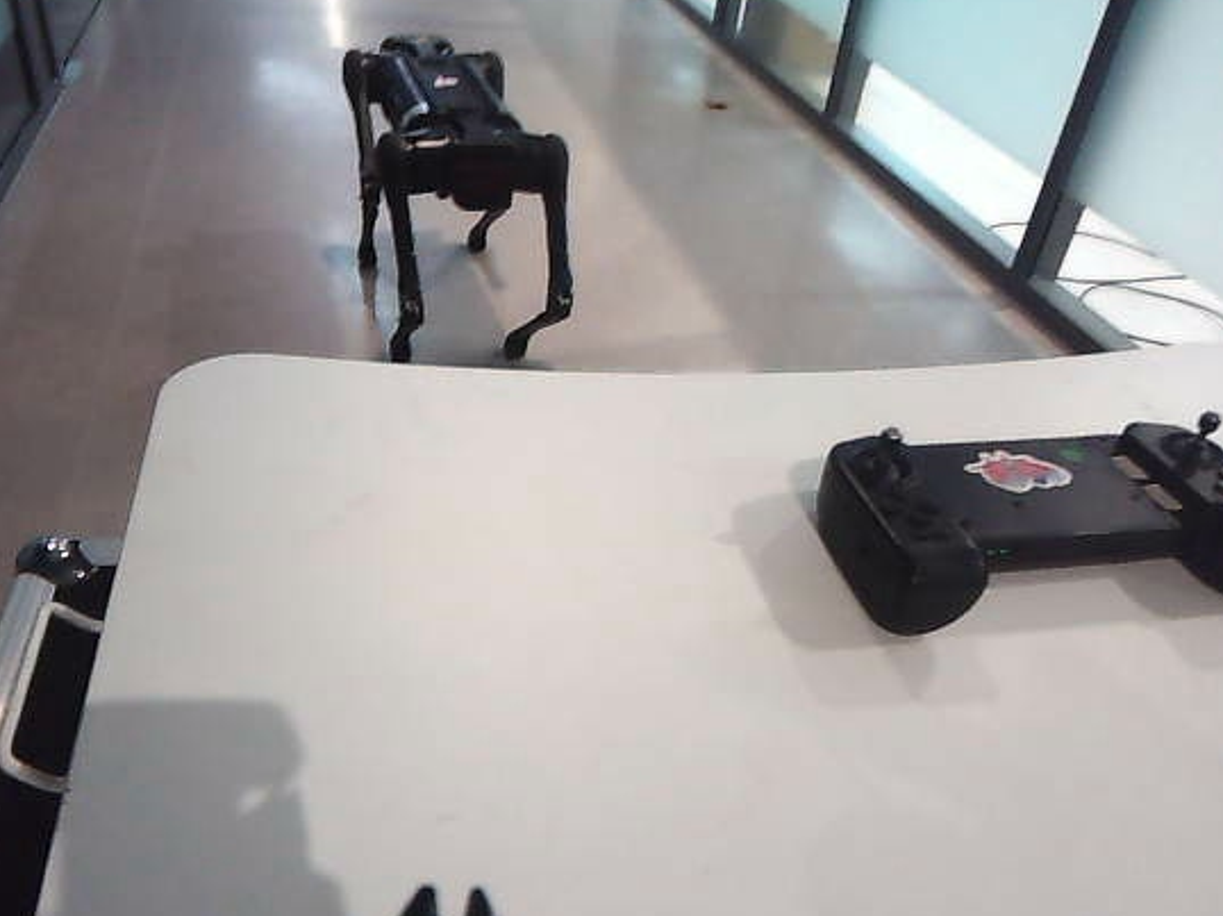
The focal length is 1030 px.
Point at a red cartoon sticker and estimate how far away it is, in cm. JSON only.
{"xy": [1005, 471], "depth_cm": 51.3}
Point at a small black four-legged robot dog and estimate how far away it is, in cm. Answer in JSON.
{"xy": [453, 146], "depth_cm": 164.3}
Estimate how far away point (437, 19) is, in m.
3.877
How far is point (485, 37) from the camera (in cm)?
371.9
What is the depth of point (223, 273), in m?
2.179
